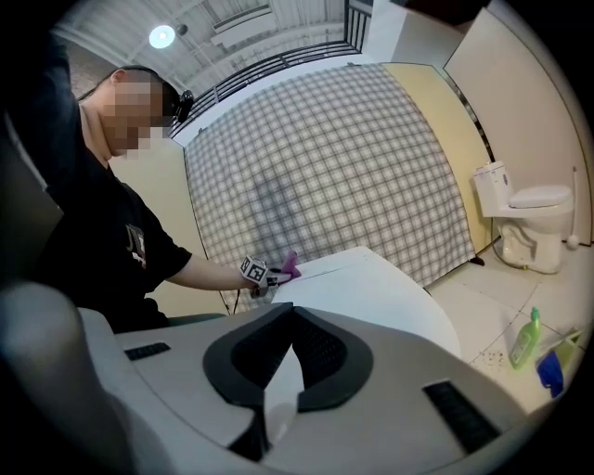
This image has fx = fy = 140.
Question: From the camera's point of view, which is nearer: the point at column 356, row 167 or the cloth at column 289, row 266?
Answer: cloth at column 289, row 266

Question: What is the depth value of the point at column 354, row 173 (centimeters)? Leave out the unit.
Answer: 74.3

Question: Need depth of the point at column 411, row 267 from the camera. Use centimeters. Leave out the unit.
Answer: 71.0

